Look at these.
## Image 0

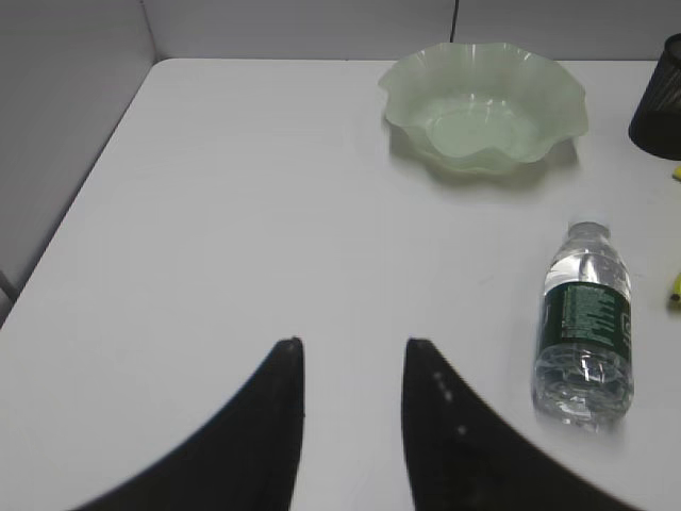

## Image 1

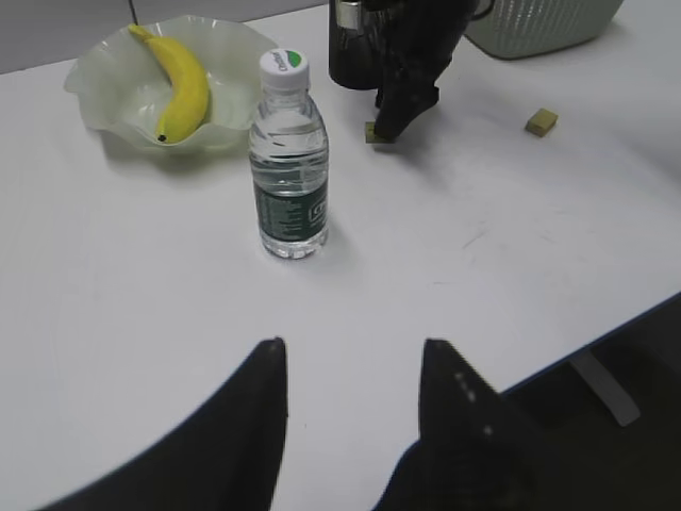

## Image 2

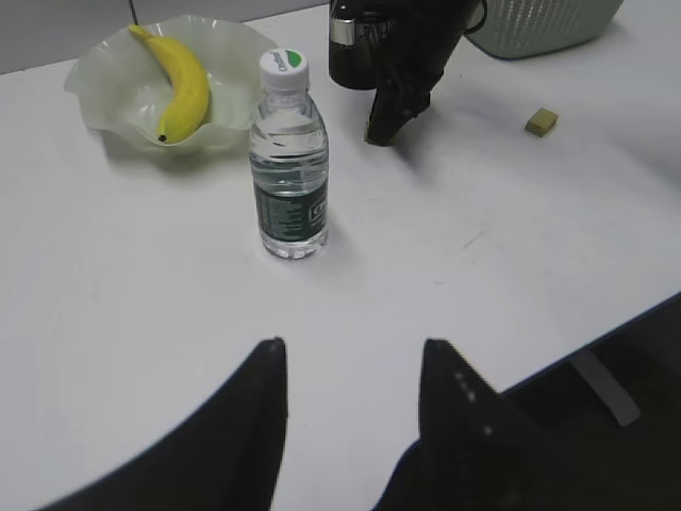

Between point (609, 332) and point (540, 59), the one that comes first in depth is point (609, 332).
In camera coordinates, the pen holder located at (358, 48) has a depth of 22.7 inches.
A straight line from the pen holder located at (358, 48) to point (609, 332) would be 14.8 inches long.
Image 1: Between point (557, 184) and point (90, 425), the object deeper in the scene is point (557, 184).
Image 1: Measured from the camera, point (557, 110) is 23.3 inches away.
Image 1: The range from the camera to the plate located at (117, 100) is 21.9 inches.
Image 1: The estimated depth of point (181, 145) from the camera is 18.8 inches.
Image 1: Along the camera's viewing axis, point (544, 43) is 25.2 inches out.
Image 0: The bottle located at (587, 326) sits 13.8 inches from the camera.
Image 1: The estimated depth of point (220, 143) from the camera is 20.0 inches.
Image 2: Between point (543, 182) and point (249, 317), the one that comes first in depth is point (249, 317).
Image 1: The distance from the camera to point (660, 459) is 41.8 inches.
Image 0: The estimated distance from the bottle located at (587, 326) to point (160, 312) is 12.7 inches.
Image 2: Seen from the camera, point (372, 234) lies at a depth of 18.3 inches.
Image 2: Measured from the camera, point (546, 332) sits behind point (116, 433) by 2.4 inches.
